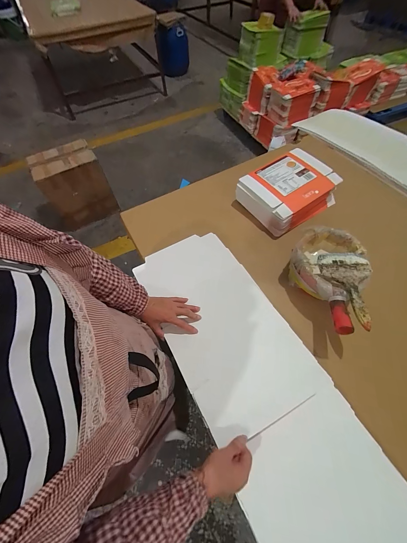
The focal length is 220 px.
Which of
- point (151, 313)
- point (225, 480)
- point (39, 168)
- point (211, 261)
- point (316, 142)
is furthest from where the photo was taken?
point (39, 168)

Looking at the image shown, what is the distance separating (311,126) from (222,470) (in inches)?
59.97

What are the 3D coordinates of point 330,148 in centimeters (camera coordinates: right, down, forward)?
(57.6, -55.9, 101.1)

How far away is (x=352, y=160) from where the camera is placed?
0.95 m

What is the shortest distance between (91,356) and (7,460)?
0.09 metres

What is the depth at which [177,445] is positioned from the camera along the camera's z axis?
1.08m

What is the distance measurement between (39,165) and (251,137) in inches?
78.59

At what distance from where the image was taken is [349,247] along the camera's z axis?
2.087ft

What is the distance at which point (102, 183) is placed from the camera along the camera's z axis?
5.357 feet

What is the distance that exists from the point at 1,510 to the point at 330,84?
8.843ft

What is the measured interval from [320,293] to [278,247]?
0.762 feet

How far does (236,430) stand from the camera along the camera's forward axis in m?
0.45

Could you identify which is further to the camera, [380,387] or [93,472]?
[380,387]

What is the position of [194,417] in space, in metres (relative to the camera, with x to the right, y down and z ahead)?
(-0.045, 0.751, 1.147)

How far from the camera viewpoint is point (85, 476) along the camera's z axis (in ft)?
0.61

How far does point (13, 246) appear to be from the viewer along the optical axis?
21.1 cm

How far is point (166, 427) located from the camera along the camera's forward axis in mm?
628

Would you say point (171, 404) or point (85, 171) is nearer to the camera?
point (171, 404)

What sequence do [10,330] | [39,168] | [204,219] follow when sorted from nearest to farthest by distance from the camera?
[10,330] → [204,219] → [39,168]

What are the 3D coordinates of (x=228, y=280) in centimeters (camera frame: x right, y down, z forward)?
(7.5, 2.7, 67.8)

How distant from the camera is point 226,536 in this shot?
935mm

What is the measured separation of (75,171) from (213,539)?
2.14 meters

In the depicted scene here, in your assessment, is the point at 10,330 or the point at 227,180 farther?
the point at 227,180
